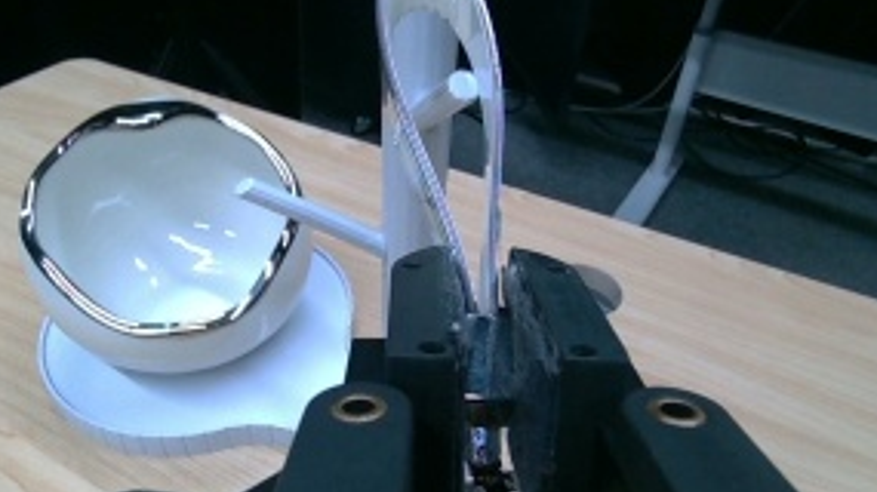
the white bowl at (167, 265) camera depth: 366 millimetres
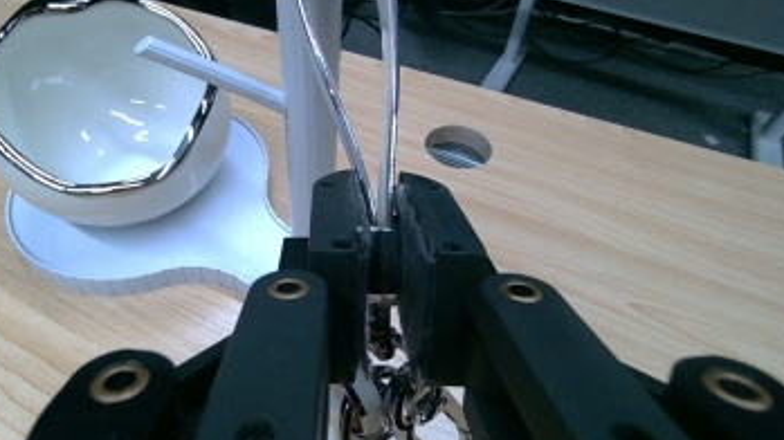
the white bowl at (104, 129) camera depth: 315 millimetres
